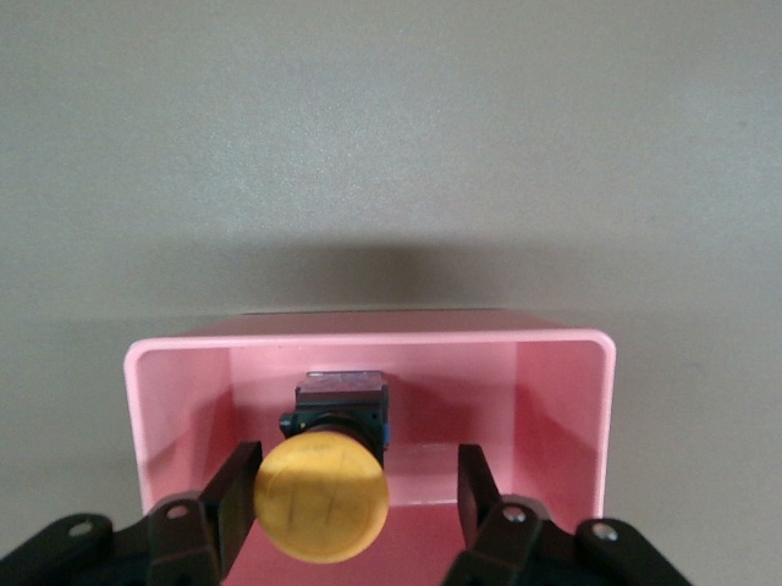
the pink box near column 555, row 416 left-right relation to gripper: right
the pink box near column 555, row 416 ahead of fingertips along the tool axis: 1.7 centimetres
